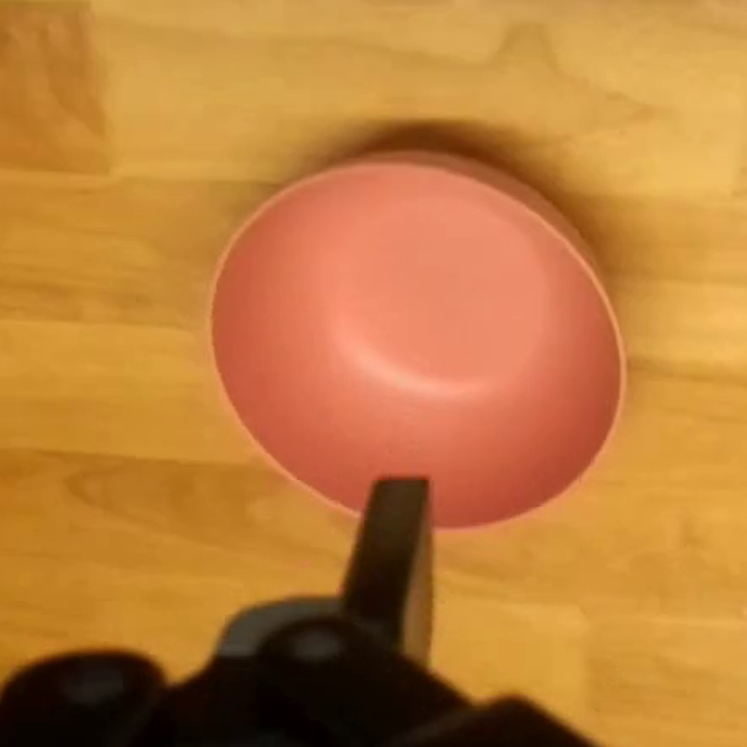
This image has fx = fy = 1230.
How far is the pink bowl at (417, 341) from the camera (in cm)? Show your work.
True span ≈ 16.9 cm
Edges: (212, 341), (620, 341)
Span in pixels = 620 - 212 = 408 px
Distance from the camera = focal length × true span / span in pixels = 1230 × 16.9 / 408 = 50.9 cm
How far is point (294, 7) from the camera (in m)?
0.489
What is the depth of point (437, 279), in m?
0.542
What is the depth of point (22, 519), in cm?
66.8
